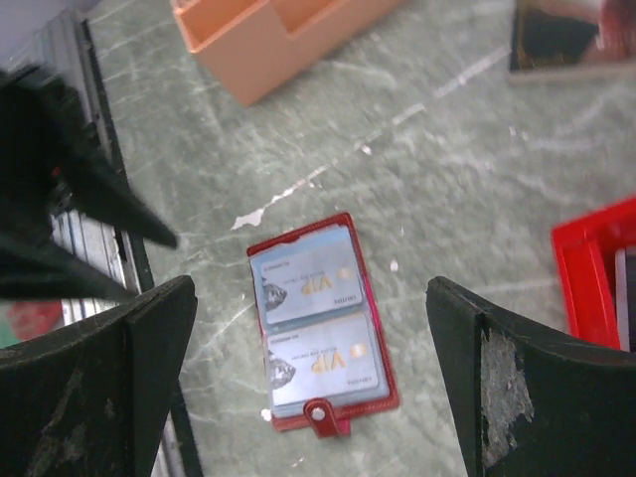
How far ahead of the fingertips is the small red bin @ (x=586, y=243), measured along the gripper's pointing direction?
6.3 centimeters.
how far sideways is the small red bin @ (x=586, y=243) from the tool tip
Right by 16.1 centimeters.
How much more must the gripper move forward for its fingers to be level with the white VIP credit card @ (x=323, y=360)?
3.5 centimeters.
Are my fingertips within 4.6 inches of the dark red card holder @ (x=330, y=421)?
No.
